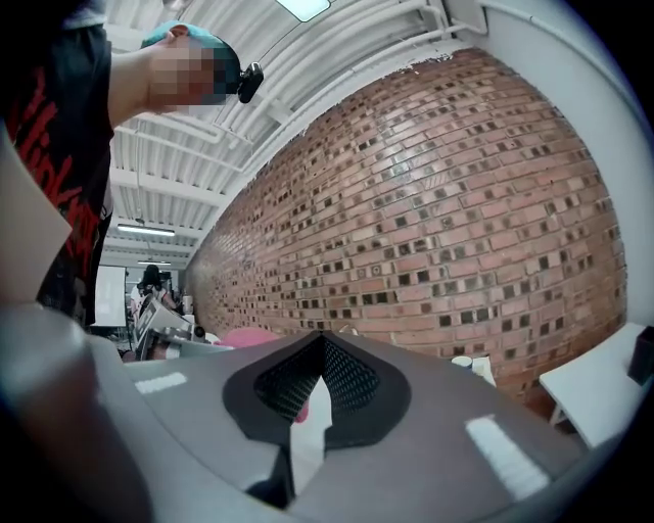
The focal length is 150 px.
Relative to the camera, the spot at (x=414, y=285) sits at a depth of 55.8 centimeters.
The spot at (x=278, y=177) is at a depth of 120.9 centimeters.
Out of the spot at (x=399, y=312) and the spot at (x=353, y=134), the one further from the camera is the spot at (x=353, y=134).
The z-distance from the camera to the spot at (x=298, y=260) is 95.6 centimeters.
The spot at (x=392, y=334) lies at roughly 58.4 centimeters from the camera.
